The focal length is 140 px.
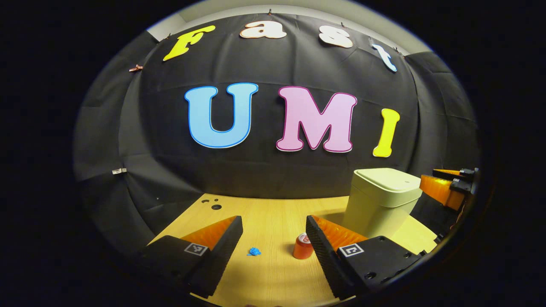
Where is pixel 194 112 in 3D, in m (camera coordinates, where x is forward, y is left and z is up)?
(0.491, 0.341, 0.217)

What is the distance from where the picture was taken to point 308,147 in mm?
558

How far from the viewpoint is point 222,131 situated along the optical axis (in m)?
0.523

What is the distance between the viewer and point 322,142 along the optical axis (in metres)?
0.547

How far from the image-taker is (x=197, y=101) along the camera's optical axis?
481 millimetres

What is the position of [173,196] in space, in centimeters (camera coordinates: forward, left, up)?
(57.1, 54.9, -24.5)

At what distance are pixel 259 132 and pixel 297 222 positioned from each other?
44.5 centimetres

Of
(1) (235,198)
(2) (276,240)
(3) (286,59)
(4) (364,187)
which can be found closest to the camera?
(4) (364,187)

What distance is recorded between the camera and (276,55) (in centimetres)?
44.1

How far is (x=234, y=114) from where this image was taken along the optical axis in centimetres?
51.0

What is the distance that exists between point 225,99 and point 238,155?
0.277 m

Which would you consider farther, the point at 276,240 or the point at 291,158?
the point at 291,158

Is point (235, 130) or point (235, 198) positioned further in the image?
point (235, 198)

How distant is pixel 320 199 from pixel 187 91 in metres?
0.906

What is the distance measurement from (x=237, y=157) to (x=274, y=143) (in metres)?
0.174

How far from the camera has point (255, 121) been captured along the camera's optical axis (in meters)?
0.525

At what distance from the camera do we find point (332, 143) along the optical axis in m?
0.544

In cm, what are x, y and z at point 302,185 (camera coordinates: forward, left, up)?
(62.8, -13.8, -15.6)

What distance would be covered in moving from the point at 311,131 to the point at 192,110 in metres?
0.523

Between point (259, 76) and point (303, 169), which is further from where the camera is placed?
point (303, 169)

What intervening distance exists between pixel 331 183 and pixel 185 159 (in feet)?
2.357

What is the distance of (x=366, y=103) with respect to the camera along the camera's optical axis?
46.6 centimetres

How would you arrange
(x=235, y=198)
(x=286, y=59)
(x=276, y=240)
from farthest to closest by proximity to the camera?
(x=235, y=198), (x=286, y=59), (x=276, y=240)
